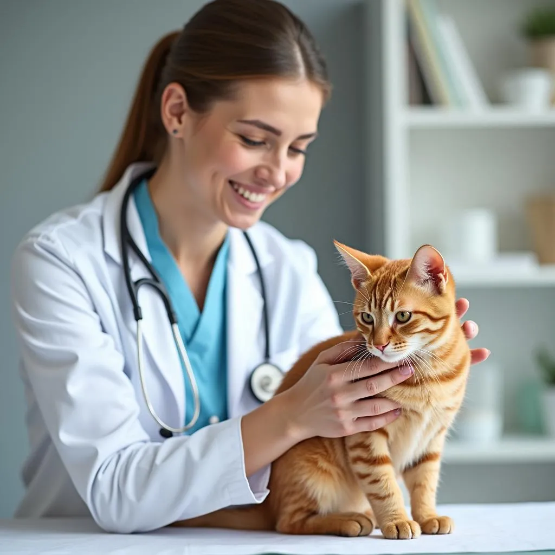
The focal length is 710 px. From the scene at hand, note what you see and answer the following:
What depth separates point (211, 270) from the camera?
158 centimetres

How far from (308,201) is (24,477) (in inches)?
51.5

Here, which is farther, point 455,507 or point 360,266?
point 455,507

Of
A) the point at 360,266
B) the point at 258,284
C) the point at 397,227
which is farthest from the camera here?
the point at 397,227

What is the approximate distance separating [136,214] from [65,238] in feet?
0.61

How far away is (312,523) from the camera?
1113 millimetres

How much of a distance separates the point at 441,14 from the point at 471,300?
98cm

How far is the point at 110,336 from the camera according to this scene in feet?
4.18

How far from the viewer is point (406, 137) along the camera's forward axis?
245 cm

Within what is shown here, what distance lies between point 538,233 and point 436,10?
825 mm

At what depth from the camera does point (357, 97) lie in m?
2.42

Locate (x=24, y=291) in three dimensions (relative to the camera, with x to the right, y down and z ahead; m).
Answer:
(-0.46, 0.02, 1.28)

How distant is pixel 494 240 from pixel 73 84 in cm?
151

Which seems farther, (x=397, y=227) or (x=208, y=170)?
(x=397, y=227)

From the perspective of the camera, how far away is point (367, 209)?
2.40 m

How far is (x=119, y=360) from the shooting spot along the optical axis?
1247 millimetres

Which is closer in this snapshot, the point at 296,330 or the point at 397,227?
the point at 296,330

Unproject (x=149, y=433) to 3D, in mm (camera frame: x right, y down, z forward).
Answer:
(-243, 297, 1354)

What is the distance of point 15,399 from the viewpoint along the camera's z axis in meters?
2.31

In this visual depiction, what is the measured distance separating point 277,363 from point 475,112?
1159mm

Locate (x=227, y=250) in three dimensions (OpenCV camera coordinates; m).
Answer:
(-0.11, -0.06, 1.59)

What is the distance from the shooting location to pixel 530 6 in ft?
7.94

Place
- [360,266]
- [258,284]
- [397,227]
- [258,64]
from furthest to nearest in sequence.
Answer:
[397,227] > [258,284] > [258,64] > [360,266]
